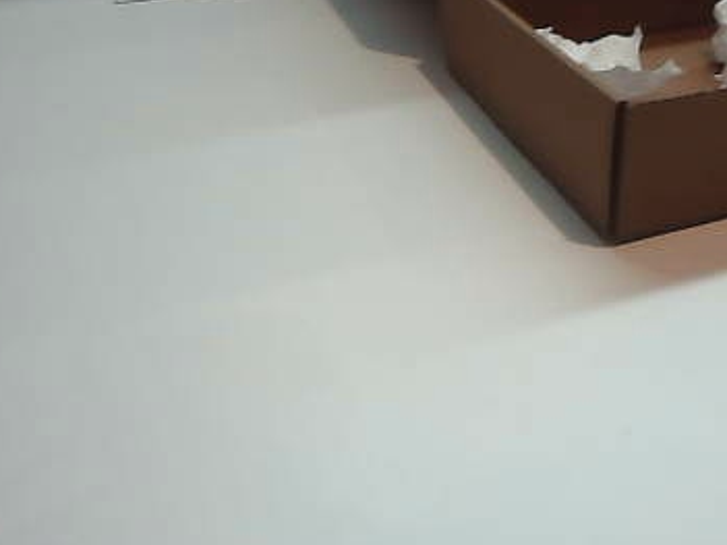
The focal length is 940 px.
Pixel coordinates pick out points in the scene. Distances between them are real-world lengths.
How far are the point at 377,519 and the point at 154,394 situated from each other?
94 millimetres

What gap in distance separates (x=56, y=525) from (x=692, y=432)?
0.622 feet

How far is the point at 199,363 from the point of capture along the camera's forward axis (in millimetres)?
333

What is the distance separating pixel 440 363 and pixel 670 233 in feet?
0.397

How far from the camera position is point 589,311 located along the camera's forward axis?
33.7 centimetres

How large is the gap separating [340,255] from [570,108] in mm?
109

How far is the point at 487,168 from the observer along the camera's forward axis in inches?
16.67

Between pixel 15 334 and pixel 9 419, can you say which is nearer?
pixel 9 419

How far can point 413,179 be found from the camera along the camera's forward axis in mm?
421

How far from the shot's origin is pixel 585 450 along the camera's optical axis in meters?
0.284

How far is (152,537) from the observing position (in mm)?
275

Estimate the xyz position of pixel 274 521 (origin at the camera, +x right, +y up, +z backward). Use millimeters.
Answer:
(-25, -71, -275)

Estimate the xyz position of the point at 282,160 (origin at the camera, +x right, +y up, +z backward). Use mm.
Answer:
(-37, 52, -443)

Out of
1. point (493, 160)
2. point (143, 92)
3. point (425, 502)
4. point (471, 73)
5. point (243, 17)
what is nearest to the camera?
point (425, 502)

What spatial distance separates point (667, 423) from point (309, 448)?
0.113 meters

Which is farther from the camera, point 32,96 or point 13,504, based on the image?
point 32,96

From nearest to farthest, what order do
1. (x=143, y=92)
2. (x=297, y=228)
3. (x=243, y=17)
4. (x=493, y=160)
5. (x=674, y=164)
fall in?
(x=674, y=164) → (x=297, y=228) → (x=493, y=160) → (x=143, y=92) → (x=243, y=17)

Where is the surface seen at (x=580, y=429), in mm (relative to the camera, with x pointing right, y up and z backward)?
(68, -50, -291)

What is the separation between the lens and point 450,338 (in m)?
0.331

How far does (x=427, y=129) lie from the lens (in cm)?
45.9

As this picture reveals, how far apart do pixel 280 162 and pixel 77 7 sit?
9.93 inches

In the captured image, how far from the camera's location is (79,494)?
0.954 feet

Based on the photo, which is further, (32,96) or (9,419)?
(32,96)
